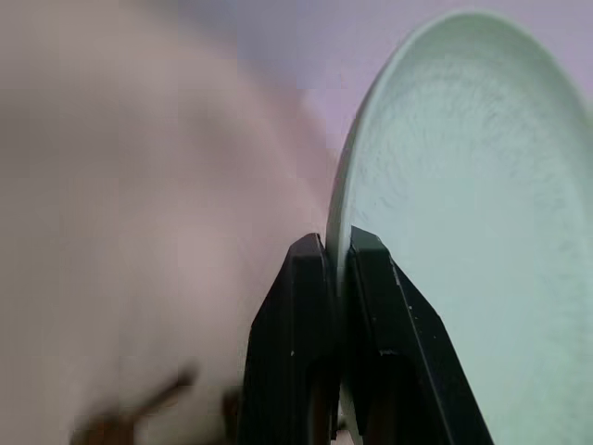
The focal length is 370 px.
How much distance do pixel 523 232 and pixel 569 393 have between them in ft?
0.234

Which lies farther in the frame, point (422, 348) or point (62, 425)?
point (62, 425)

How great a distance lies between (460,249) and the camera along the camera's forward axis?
5.59 inches

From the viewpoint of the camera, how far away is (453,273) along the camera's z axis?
138 mm

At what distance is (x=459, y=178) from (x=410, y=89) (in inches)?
1.68

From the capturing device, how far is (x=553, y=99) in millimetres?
166

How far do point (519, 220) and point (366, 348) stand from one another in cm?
13.8

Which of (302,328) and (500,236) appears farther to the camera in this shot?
(500,236)

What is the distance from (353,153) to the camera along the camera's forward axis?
89 mm

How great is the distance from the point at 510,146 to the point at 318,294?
0.462 ft

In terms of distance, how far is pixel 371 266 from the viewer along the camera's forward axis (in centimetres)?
7.4

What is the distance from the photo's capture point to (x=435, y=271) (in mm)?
133

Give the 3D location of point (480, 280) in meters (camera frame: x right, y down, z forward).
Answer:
(0.076, 0.024, 0.146)

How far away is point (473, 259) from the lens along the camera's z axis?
0.145 metres

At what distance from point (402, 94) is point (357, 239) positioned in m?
0.068

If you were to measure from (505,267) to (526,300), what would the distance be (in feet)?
0.064

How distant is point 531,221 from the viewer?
16.9 cm

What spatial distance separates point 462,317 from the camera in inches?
5.36

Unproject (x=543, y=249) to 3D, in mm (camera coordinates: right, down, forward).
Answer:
(119, 13, 171)

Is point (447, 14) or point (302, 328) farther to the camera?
point (447, 14)

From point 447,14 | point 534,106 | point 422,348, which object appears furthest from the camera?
point 534,106

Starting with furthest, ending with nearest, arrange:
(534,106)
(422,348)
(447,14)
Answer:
(534,106)
(447,14)
(422,348)

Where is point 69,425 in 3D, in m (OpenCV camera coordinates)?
(-0.108, 0.100, 0.177)
